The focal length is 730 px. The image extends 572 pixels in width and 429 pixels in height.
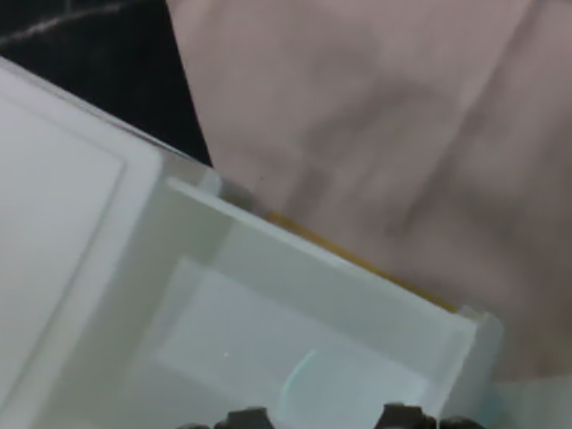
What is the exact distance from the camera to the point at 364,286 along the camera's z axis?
15.22 inches

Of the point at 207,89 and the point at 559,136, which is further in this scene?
the point at 207,89

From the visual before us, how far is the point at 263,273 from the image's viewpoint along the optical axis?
15.77 inches

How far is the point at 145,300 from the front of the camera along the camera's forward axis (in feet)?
1.325

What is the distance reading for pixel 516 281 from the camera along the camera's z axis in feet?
1.554

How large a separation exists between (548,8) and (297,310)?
26.7cm

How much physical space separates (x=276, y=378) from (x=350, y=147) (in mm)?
173

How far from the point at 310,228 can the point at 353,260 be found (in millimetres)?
37

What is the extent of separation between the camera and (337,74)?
50.0cm

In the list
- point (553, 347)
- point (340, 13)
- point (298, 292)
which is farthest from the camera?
point (340, 13)

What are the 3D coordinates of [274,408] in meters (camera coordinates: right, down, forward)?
(-0.006, 0.106, 0.400)

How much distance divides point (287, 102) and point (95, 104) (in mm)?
137

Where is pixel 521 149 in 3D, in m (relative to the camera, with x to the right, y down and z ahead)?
(0.157, -0.044, 0.477)

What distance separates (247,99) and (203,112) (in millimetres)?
32

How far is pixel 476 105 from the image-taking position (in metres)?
0.484

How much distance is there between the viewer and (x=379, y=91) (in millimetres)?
495

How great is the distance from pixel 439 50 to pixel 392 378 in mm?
228

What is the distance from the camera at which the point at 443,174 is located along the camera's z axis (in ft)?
1.591

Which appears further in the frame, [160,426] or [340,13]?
[340,13]

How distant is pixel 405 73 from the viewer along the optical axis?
49.2 cm

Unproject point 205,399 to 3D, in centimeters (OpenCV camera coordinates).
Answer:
(-4.4, 10.1, 40.3)

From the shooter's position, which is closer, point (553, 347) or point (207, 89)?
point (553, 347)

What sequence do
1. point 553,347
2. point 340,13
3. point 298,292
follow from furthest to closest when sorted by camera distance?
point 340,13, point 553,347, point 298,292
